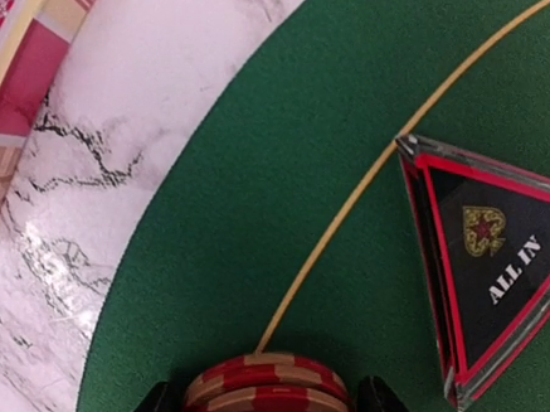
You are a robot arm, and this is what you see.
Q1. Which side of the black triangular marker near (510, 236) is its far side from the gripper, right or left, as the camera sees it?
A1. Right.

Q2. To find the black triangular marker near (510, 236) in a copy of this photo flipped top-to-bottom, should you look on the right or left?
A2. Right.

